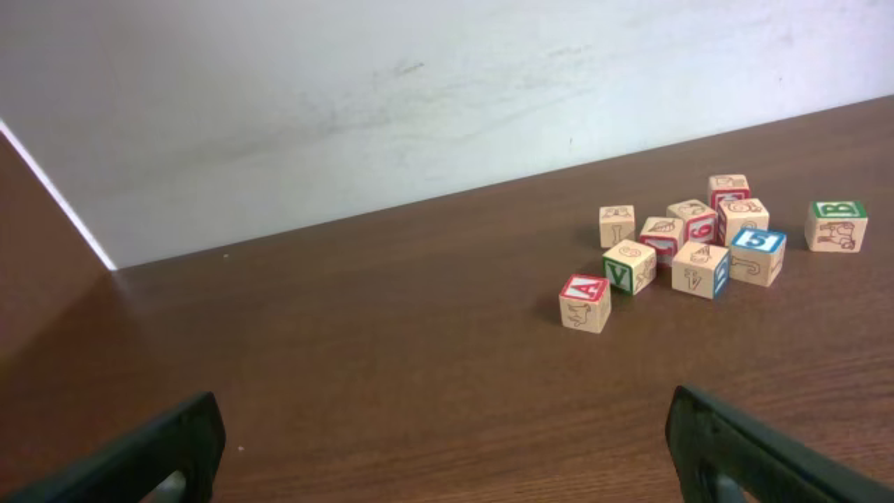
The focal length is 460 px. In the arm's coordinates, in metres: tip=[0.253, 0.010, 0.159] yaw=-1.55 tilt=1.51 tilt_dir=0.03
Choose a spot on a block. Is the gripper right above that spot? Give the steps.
Block: pixel (836, 224)
Spot straight below the gripper: below the picture
Gap right in the picture ≈ 0.272 m
Gap up in the picture ≈ 0.240 m
Picture right, in the arm's axes = (cos(yaw), sin(yaw)) = (cos(-1.55), sin(-1.55)) = (0.021, -1.000)
Picture up, in the arm's axes = (-sin(yaw), cos(yaw)) = (1.000, 0.021)
Move = gap right × picture right + gap up × picture up = 0.272 × (0.021, -1.000) + 0.240 × (1.000, 0.021) = (0.246, -0.267) m
Target = tip + move = (0.253, 0.010) + (0.246, -0.267) = (0.499, -0.257) m
Length of the move = √(0.246² + (-0.267)²) = 0.363 m
Lined up (within 0.02 m)? 0.363 ≥ 0.02, so no
